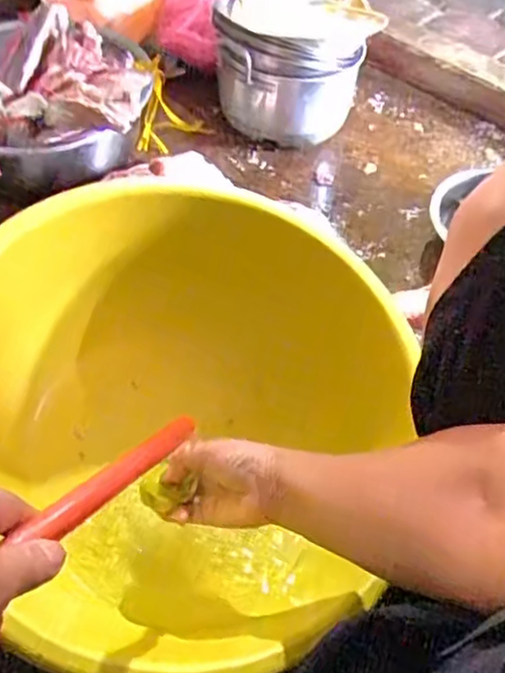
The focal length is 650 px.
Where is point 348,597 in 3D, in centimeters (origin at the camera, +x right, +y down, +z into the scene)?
(7.4, 20.0, 49.6)

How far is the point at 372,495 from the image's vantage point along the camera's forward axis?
395 mm

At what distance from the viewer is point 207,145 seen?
3.700ft

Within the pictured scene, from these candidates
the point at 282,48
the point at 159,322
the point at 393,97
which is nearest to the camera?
the point at 159,322

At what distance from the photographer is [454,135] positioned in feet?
3.841

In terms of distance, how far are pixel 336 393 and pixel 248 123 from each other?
57.0 cm

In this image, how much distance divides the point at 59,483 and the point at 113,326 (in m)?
0.166

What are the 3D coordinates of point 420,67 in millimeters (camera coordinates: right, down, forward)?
(318, -507, 1233)

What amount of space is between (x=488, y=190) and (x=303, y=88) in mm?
699

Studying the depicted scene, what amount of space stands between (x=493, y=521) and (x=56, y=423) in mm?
463

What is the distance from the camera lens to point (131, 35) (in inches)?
44.70

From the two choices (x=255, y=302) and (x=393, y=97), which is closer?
(x=255, y=302)

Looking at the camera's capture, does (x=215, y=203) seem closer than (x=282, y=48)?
Yes

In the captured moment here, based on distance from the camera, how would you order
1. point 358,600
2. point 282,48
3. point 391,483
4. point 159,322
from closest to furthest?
point 391,483 → point 358,600 → point 159,322 → point 282,48

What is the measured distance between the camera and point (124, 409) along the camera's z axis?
69.2 cm

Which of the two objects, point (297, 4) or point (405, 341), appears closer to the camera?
point (405, 341)

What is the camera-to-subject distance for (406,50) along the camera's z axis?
1.258 m

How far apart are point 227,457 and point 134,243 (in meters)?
0.236

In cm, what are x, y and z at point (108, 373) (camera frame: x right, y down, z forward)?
(-15.0, 3.8, 68.1)

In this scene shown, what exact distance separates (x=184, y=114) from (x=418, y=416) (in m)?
0.832

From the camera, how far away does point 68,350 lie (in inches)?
25.60

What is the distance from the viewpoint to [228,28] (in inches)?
37.54

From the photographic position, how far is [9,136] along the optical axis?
0.896 meters
